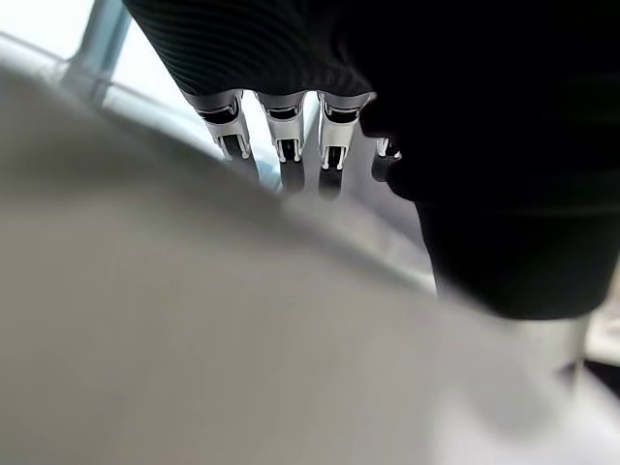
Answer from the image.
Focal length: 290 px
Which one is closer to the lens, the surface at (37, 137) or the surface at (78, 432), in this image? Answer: the surface at (78, 432)
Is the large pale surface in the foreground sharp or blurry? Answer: The large pale surface in the foreground is very blurry.
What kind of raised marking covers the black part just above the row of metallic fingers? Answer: Ridges
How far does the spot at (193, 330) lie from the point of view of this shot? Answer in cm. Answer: 9.0 centimeters
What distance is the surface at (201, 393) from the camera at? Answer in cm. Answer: 8.3 centimeters
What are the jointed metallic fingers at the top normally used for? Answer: They are normally used for gripping and handling objects.
